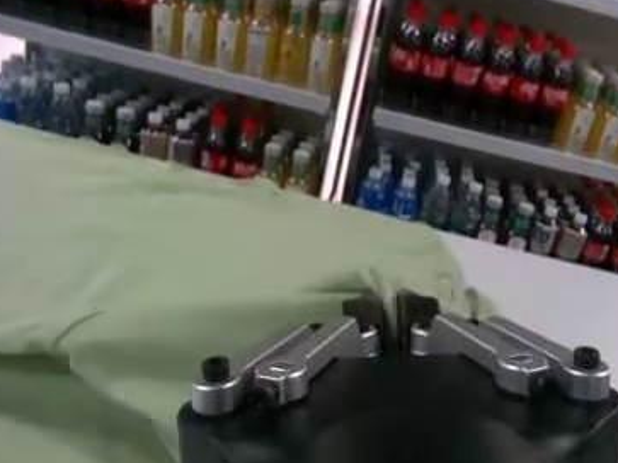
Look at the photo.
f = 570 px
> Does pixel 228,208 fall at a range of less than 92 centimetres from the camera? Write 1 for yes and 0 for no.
1
